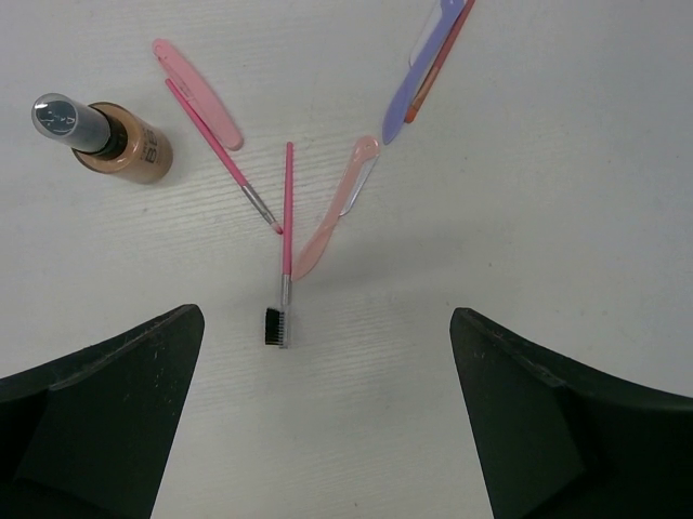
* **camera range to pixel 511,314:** 0.293 m
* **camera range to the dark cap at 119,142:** 0.205 m
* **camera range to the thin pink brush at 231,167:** 0.266 m
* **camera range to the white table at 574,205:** 0.291 m
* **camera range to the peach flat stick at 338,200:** 0.276 m
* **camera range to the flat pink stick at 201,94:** 0.261 m
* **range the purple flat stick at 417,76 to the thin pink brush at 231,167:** 0.134 m
